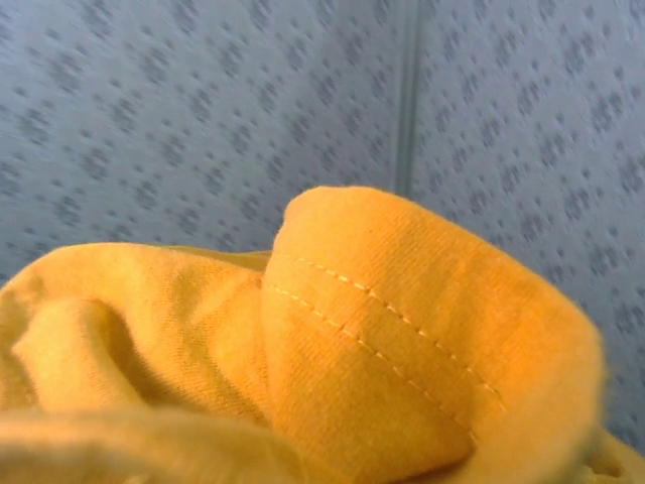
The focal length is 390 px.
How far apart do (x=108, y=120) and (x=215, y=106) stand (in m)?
0.161

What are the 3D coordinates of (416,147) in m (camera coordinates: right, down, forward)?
(0.199, -0.204, 0.844)

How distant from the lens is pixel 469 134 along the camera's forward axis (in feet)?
2.329

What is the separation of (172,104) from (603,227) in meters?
0.658

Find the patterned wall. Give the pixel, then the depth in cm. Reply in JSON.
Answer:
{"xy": [202, 101], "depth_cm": 63.1}

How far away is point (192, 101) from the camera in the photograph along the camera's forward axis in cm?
62.4

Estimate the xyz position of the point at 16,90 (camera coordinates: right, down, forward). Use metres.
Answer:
(-0.406, -0.201, 0.515)

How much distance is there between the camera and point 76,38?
52.1 cm

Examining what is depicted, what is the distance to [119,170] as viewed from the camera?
0.615 meters

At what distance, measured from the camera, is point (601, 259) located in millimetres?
556

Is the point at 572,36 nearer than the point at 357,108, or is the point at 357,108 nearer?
the point at 572,36

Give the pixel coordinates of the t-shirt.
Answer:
(403, 333)

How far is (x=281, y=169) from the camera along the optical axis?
2.462 feet

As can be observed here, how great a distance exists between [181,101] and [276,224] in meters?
0.289

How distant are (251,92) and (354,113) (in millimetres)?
214

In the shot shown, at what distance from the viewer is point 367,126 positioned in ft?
2.628

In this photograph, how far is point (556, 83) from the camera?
1.795 ft

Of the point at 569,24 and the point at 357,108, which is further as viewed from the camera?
the point at 357,108

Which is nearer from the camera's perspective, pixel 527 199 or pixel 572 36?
pixel 572 36
